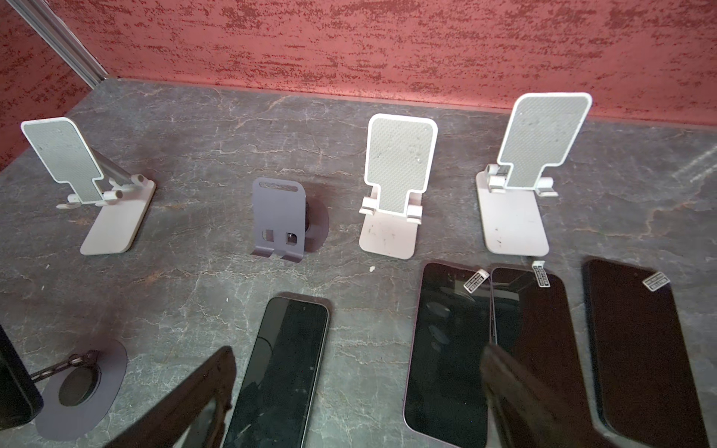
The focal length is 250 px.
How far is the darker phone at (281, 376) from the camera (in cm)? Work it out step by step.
Real size ≈ 7.0 cm
Opposite edges: (246, 369), (315, 384)
Size in the image = √((315 - 246)² + (384 - 369)²) = 71 px
Depth = focal length × real size / size in the image = 250 × 7.0 / 71 = 24.6 cm
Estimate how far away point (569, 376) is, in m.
0.22
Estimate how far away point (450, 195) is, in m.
0.34
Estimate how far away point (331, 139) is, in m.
0.41
